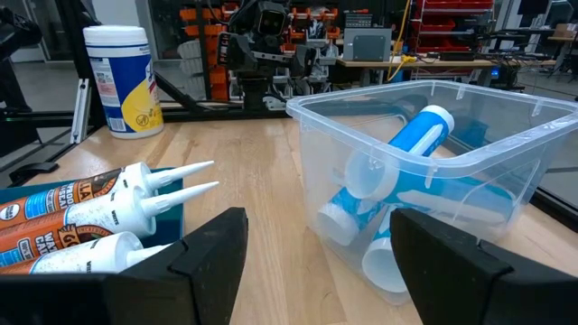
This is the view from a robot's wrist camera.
The distance from the camera to the spot at pixel (147,214) is 26.5 cm.
Of the spot at pixel (23,273) and the spot at pixel (164,206), the one nearer the lens is the spot at pixel (23,273).
The camera depth at the spot at pixel (304,241) is 33.3 cm.
In this image, the depth of the spot at pixel (500,22) is roughly 460.2 cm.
The spot at pixel (440,68) and the spot at pixel (304,241) are 255.6 cm apart.
